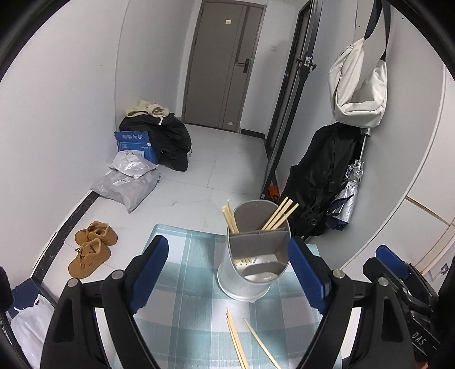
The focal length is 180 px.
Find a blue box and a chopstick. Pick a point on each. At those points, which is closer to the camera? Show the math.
Blue box: pixel (136, 142), depth ~ 109.0 cm
Chopstick: pixel (281, 220), depth ~ 28.0 cm
Compare the depths: 28.0 < 109.0
Closer to the camera: chopstick
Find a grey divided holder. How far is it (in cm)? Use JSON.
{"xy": [244, 281], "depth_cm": 24.3}
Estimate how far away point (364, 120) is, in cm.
33.5
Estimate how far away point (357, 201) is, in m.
0.441
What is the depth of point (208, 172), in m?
1.446
